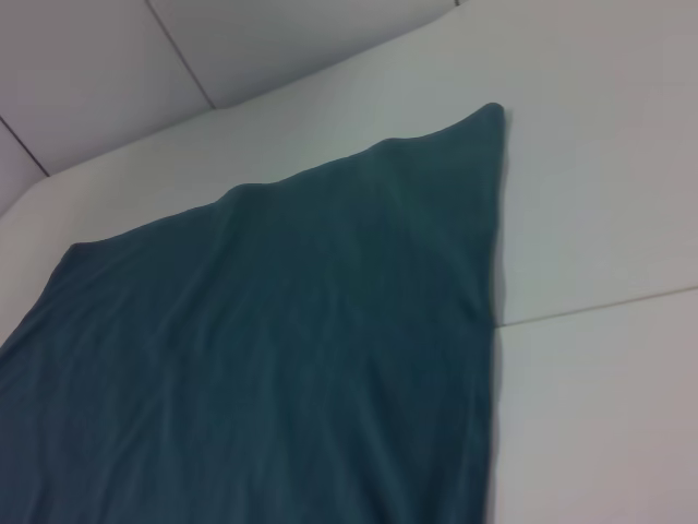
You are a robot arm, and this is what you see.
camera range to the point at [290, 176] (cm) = 68
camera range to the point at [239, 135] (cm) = 86
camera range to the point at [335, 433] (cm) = 37
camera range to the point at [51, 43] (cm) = 98
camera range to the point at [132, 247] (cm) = 72
